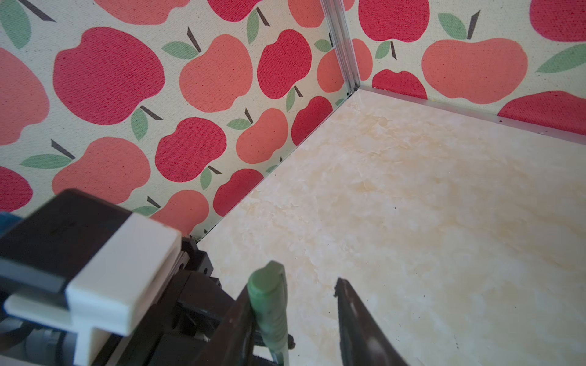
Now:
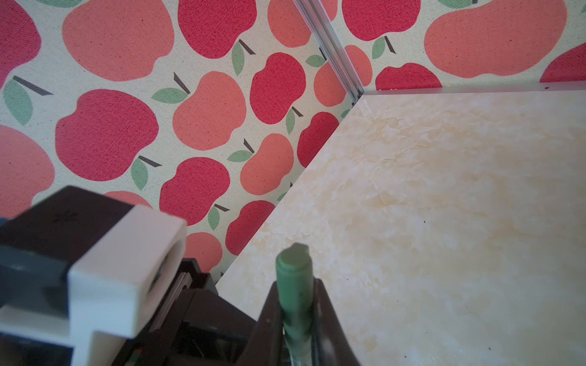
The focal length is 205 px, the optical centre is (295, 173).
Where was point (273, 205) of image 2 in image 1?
[262, 175]
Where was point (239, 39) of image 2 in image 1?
[257, 7]
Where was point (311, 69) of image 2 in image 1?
[318, 52]
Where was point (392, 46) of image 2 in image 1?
[395, 52]
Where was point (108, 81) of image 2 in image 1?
[118, 21]
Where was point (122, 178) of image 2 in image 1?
[121, 125]
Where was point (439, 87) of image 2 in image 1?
[425, 99]
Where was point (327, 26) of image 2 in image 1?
[340, 14]
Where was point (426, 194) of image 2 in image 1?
[400, 187]
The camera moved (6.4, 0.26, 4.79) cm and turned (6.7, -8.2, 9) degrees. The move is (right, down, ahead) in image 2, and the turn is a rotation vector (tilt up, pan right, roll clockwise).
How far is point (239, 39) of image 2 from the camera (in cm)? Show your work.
In image 1: (257, 7)
Lens distortion: small, but non-square pixels can throw off triangulation
Depth by eye ≈ 49.1 cm
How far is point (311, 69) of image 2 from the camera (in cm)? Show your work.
In image 1: (318, 52)
Lens distortion: small, but non-square pixels can throw off triangulation
Depth by eye ≈ 60.2 cm
